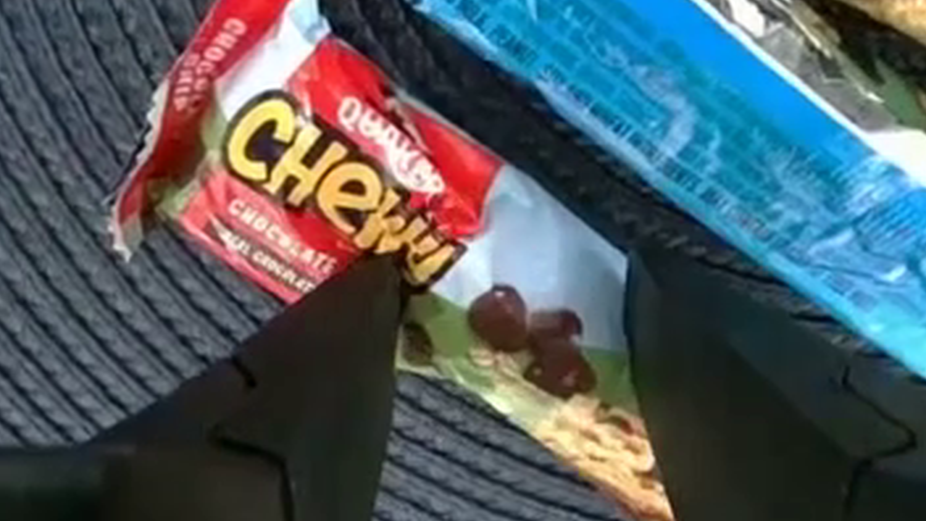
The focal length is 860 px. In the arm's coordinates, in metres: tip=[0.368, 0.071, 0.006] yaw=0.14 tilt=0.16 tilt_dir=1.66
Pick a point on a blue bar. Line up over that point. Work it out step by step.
Blue bar: pixel (722, 111)
Going straight down, the gripper lands at: (516, 291)
Error right in the picture ≈ 0.022 m
Error up in the picture ≈ 0.024 m
Picture right, in the arm's axes = (cos(yaw), sin(yaw)) = (cos(0.14), sin(0.14)) = (0.990, 0.140)
Picture up, in the arm's axes = (-sin(yaw), cos(yaw)) = (-0.140, 0.990)
Move = error right × picture right + error up × picture up = 0.022 × (0.990, 0.140) + 0.024 × (-0.140, 0.990) = (0.018, 0.027) m
Target = tip + move = (0.368, 0.071) + (0.018, 0.027) = (0.386, 0.098) m
Length of the move = √(0.018² + 0.027²) = 0.032 m
Lined up already (within 0.02 m)? 0.032 ≥ 0.02, so no
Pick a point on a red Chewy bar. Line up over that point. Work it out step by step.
Red Chewy bar: pixel (340, 198)
Going straight down, the gripper lands at: (516, 291)
Error right in the picture ≈ -0.021 m
Error up in the picture ≈ 0.014 m
Picture right, in the arm's axes = (cos(yaw), sin(yaw)) = (cos(0.14), sin(0.14)) = (0.990, 0.140)
Picture up, in the arm's axes = (-sin(yaw), cos(yaw)) = (-0.140, 0.990)
Move = error right × picture right + error up × picture up = -0.021 × (0.990, 0.140) + 0.014 × (-0.140, 0.990) = (-0.023, 0.011) m
Target = tip + move = (0.368, 0.071) + (-0.023, 0.011) = (0.345, 0.082) m
Length of the move = √((-0.023)² + 0.011²) = 0.025 m
Lined up already (within 0.02 m)? 0.025 ≥ 0.02, so no
